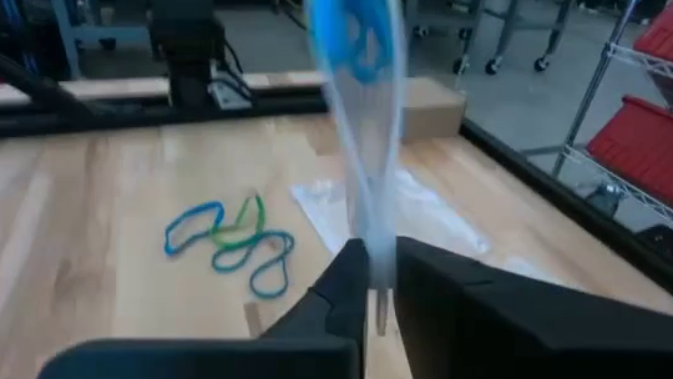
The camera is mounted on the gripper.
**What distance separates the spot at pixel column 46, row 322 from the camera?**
I'd say 28.4 centimeters.

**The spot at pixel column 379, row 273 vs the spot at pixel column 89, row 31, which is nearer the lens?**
The spot at pixel column 379, row 273, it seems.

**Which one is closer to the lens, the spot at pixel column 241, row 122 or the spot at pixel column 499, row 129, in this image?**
The spot at pixel column 241, row 122 is closest.

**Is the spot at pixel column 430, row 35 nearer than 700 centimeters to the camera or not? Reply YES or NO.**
YES.

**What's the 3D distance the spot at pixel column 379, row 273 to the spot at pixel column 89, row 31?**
269.1 centimeters

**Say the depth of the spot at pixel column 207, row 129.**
Estimated at 54.8 centimeters.

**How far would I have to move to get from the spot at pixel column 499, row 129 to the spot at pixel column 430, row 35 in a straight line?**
They're about 204.3 centimeters apart.

